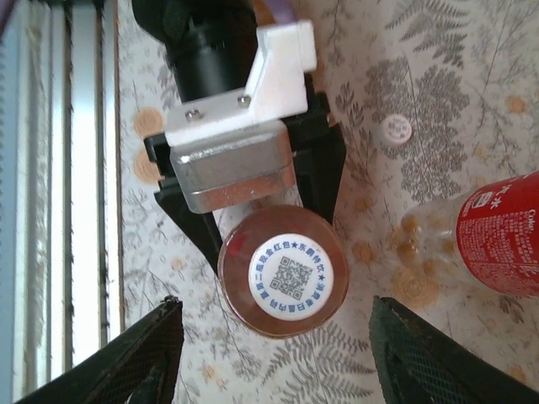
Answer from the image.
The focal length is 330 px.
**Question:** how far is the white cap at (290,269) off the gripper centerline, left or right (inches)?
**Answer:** right 0.2 inches

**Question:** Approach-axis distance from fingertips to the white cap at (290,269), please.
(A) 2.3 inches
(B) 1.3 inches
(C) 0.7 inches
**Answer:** (B)

